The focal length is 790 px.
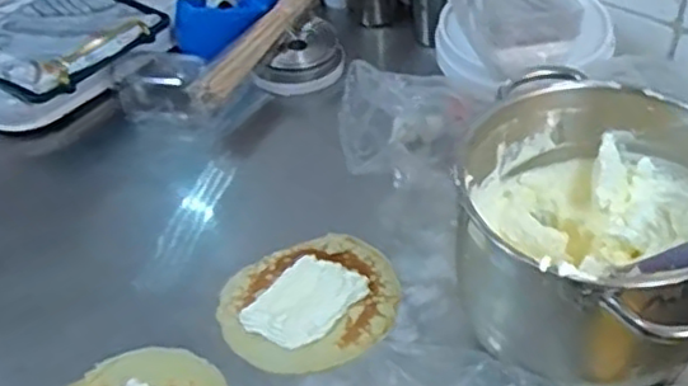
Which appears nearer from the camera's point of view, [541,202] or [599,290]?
[599,290]

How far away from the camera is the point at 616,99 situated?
0.67 meters

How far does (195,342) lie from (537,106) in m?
0.39

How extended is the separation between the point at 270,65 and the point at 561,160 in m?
0.45

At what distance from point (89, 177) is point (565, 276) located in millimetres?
696

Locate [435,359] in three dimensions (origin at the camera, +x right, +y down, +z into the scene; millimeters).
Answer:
(77, 141, 651)

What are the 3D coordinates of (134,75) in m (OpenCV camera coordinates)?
(-0.266, -0.149, 1.092)

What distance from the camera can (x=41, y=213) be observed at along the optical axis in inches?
38.21

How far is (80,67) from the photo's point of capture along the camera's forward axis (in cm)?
102.6

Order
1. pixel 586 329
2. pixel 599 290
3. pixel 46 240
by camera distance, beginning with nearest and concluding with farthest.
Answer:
pixel 599 290 < pixel 586 329 < pixel 46 240

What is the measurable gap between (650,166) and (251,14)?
0.60 m

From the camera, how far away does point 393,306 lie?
781 mm

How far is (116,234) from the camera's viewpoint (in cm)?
90.7

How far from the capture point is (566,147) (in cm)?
70.8

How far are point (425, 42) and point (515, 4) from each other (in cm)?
32.4

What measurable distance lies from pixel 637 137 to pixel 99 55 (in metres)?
0.67

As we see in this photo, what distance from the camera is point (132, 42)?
107.1 centimetres

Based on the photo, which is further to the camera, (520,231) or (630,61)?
(630,61)

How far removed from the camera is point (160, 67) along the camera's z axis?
1099 millimetres

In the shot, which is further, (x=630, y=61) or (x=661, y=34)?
(x=661, y=34)

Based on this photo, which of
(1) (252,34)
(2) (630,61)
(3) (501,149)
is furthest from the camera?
(1) (252,34)

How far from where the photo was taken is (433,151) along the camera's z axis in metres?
0.91

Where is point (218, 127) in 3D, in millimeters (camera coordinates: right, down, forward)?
(-155, -81, 1046)
